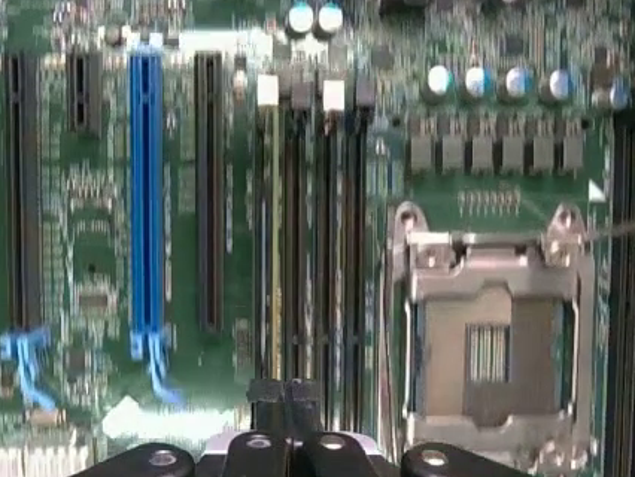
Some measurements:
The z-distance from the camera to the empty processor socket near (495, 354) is 211 mm.
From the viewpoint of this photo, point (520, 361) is 212 mm away.
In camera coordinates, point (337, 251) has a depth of 201 mm.
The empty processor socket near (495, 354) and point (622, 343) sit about 45 mm from each other.
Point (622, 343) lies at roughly 215 mm from the camera.
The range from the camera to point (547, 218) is 212 mm.
